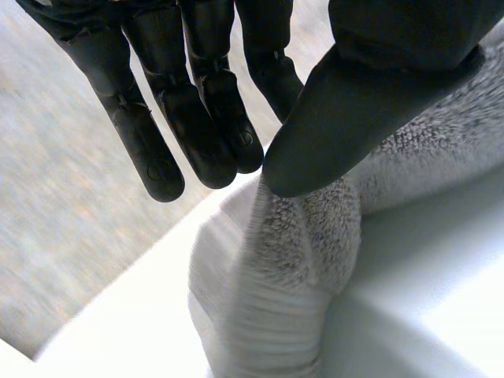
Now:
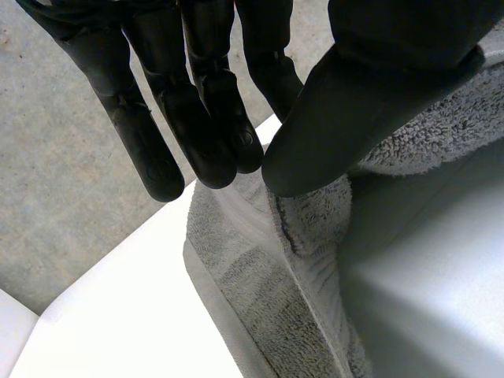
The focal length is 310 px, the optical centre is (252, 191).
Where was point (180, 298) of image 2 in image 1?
[182, 354]
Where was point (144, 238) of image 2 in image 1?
[143, 276]
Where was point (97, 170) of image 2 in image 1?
[95, 205]
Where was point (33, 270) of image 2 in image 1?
[28, 312]
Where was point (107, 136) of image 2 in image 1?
[106, 171]
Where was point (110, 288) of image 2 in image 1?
[108, 333]
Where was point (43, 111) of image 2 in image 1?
[41, 148]
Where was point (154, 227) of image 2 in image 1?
[154, 263]
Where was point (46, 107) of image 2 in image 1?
[44, 144]
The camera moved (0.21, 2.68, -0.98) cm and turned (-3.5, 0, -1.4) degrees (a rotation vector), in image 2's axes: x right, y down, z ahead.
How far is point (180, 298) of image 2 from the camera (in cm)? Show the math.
Same point in image 1: (182, 354)
Lens distortion: small
Corrected for the turn = (182, 354) rotated by (3.5, 0, 1.4) degrees = (180, 329)
Disparity in y = 329 − 298 = 31 px
Pixels from centre = 329 − 191 = 138 px
Depth = (focal length × move down − pixels from centre × move ahead) ÷ disparity = (310 × 2.68 − 138 × (-0.98)) ÷ 31 = (830.8 − (-135.24)) ÷ 31 = 966.04 ÷ 31 = 31.2 cm
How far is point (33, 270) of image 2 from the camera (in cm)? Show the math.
Same point in image 1: (28, 312)
Lens distortion: small
Corrected for the turn = (28, 312) rotated by (3.5, 0, 1.4) degrees = (30, 285)
Disparity in y = 285 − 270 = 15 px
Pixels from centre = 285 − 191 = 94 px
Depth = (focal length × move down − pixels from centre × move ahead) ÷ disparity = (310 × 2.68 − 94 × (-0.98)) ÷ 15 = (830.8 − (-92.12)) ÷ 15 = 922.92 ÷ 15 = 61.5 cm
